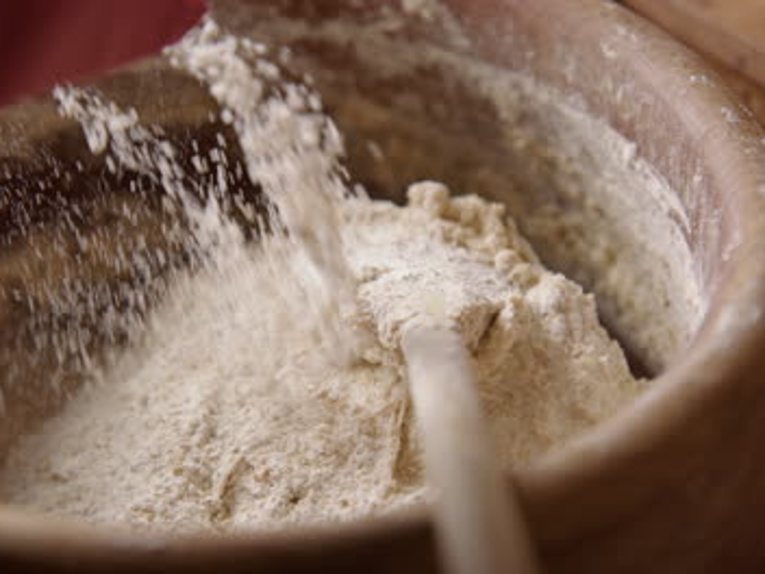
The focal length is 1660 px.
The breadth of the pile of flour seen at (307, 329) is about 21.0 cm.
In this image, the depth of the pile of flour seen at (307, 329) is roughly 60.7 cm.
